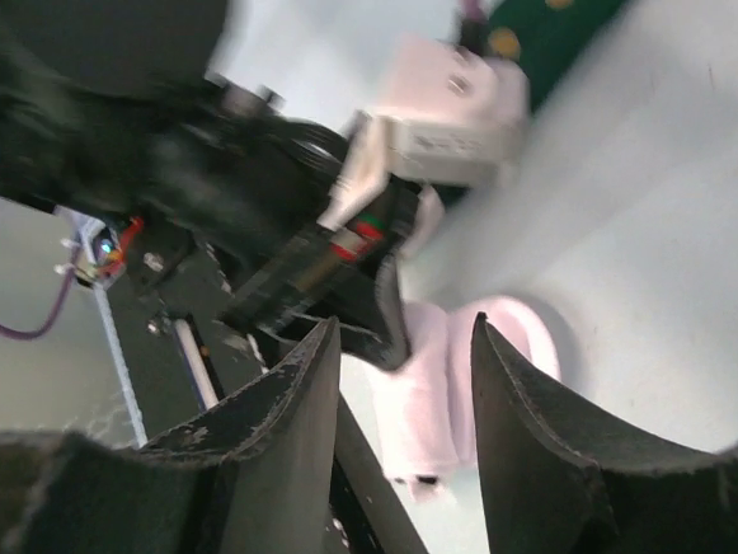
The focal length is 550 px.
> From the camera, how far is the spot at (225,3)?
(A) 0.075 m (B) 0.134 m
B
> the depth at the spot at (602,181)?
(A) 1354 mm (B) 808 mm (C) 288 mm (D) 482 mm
C
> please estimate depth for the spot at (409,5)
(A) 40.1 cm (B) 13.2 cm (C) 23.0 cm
A
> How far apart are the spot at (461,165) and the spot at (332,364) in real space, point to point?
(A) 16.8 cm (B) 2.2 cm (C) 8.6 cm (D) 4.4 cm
C
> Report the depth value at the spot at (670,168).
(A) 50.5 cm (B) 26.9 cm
B
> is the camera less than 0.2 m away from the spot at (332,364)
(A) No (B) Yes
B
